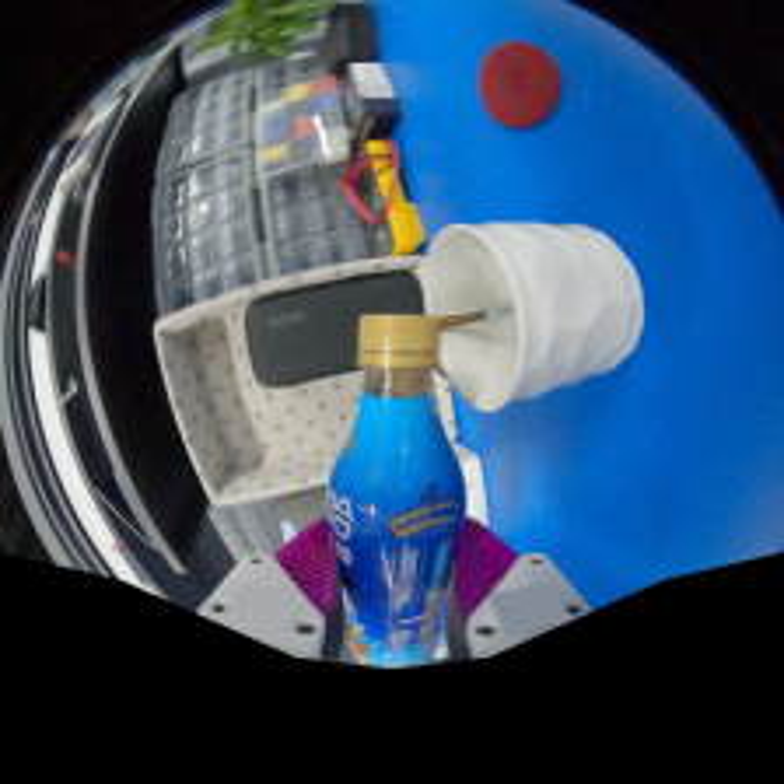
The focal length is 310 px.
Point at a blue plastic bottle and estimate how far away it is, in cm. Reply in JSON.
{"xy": [397, 509], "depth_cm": 8.8}
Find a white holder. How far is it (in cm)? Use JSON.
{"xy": [232, 379], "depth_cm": 38.6}
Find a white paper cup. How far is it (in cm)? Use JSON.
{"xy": [544, 309], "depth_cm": 9.4}
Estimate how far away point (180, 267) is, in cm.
34.7
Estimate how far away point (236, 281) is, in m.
0.382
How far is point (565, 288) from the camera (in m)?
0.097
